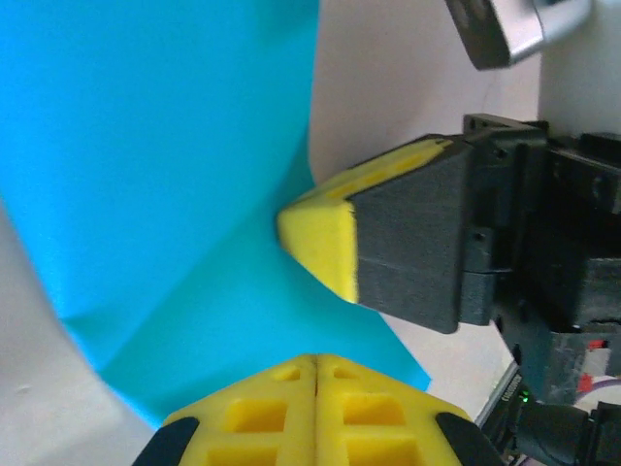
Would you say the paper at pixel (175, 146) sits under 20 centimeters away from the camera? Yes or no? Yes.
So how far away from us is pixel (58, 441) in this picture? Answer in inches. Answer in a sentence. The camera sees pixel (58, 441) at a depth of 4.0 inches.
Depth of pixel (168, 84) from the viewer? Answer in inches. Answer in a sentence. From where the picture was taken, pixel (168, 84) is about 4.3 inches away.
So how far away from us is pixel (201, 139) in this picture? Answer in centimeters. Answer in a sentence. From where the picture was taken, pixel (201, 139) is about 11.9 centimeters away.
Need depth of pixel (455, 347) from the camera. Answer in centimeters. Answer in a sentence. Seen from the camera, pixel (455, 347) lies at a depth of 28.4 centimeters.
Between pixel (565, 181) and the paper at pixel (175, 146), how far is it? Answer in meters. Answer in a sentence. A straight line from the paper at pixel (175, 146) to pixel (565, 181) would be 0.111 meters long.
